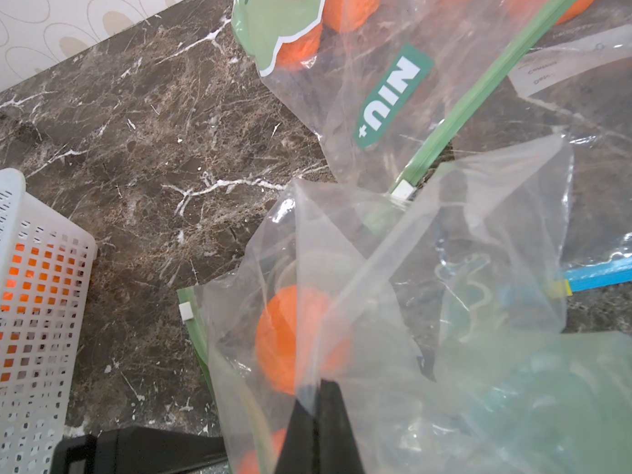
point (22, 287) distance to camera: 29 centimetres
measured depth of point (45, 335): 31 centimetres
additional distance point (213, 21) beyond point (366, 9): 20 centimetres
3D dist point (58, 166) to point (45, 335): 27 centimetres
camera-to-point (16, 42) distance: 55 centimetres
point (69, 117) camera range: 49 centimetres
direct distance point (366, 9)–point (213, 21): 30 centimetres
